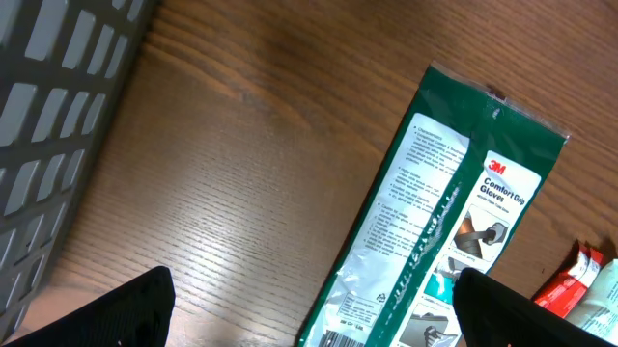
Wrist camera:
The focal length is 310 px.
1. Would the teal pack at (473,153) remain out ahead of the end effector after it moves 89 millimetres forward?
yes
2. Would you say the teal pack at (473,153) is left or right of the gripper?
right
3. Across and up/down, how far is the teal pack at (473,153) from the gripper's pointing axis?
right: 133 millimetres and down: 25 millimetres
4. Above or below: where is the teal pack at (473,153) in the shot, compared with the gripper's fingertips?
above
